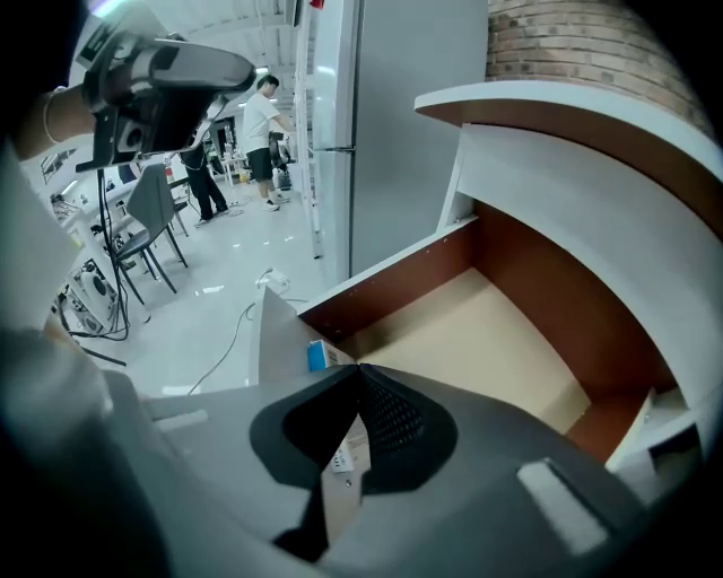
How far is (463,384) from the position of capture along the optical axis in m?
0.172

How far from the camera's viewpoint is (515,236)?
0.155m

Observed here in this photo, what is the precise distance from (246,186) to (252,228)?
2.236m

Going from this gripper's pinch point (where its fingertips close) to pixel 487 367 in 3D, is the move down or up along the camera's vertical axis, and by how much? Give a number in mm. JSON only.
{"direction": "down", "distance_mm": 52}

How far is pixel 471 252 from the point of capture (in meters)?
0.233

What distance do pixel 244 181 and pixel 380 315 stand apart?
4177 mm

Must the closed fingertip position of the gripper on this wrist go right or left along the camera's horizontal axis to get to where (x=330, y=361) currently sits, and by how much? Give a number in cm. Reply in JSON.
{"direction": "left", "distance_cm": 2.9}

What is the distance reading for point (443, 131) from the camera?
441 millimetres

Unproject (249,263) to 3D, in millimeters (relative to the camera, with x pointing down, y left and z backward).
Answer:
(-142, 863, -1159)

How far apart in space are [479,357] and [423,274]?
133 mm

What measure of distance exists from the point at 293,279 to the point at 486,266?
105.0 cm

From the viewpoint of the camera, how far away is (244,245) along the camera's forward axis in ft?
4.374

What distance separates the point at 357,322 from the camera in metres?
0.261

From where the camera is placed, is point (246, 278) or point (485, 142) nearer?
point (485, 142)

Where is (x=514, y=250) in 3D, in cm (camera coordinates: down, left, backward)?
(-3.9, -18.4, -16.5)

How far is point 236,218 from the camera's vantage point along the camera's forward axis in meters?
1.761

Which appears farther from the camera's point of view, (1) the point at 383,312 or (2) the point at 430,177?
(2) the point at 430,177

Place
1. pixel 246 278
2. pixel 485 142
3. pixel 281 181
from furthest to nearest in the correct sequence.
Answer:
pixel 281 181, pixel 246 278, pixel 485 142

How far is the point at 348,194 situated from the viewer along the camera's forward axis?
0.500 m

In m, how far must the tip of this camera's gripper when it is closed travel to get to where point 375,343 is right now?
0.157

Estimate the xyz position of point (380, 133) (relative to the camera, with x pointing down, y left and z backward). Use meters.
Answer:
(-0.431, -0.051, -0.402)

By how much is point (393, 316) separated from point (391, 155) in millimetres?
490

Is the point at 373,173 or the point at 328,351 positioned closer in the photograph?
the point at 328,351

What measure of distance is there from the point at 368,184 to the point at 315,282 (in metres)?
0.705

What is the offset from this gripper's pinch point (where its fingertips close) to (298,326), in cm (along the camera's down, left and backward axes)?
(0.3, 7.3, -9.6)

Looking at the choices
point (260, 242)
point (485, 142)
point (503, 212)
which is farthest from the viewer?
point (260, 242)

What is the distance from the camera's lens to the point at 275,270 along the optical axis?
43.72 inches
